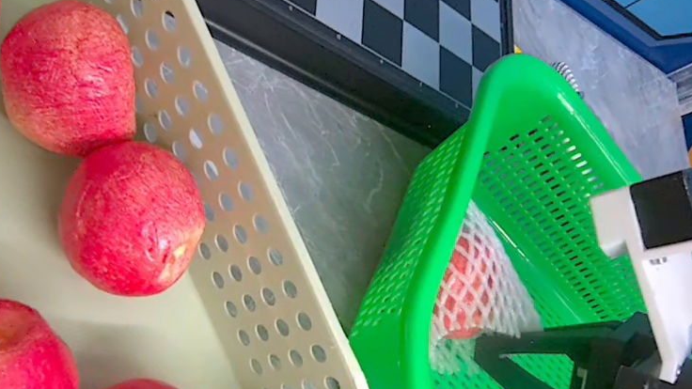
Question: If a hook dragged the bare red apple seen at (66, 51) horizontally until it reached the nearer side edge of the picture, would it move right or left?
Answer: left

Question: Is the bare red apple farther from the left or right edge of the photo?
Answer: right

